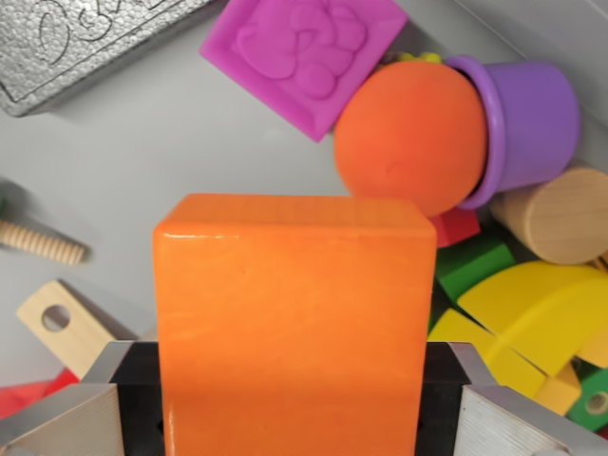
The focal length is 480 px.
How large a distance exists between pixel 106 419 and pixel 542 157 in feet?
0.51

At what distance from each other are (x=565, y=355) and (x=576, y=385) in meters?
0.03

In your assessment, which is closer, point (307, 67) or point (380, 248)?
point (380, 248)

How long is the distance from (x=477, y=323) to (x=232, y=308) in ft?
0.49

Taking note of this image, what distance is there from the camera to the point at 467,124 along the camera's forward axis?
0.530 feet

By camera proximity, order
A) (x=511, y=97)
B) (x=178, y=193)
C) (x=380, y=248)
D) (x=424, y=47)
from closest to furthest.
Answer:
(x=380, y=248), (x=511, y=97), (x=424, y=47), (x=178, y=193)

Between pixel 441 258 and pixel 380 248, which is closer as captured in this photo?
pixel 380 248

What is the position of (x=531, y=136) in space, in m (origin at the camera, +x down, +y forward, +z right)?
(-0.028, 0.164, 0.078)

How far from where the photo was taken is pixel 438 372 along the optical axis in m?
0.09

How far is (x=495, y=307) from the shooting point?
0.20 meters

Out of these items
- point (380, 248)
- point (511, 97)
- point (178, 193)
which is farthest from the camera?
point (178, 193)

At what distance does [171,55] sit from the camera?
225 mm

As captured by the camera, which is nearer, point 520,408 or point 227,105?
point 520,408

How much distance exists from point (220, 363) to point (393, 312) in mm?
30

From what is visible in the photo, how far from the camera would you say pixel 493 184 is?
170mm

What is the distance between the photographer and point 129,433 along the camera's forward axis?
91 mm

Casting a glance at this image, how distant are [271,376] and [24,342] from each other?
23.5cm

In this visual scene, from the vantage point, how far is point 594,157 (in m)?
0.22

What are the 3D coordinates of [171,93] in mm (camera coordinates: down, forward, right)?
(-58, 230, -58)

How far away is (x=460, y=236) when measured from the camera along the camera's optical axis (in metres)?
0.21

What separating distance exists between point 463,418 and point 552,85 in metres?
0.13

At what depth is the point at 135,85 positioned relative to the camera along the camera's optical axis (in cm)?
22.9

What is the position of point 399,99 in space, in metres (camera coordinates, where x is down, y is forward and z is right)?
(-0.040, 0.165, 0.034)
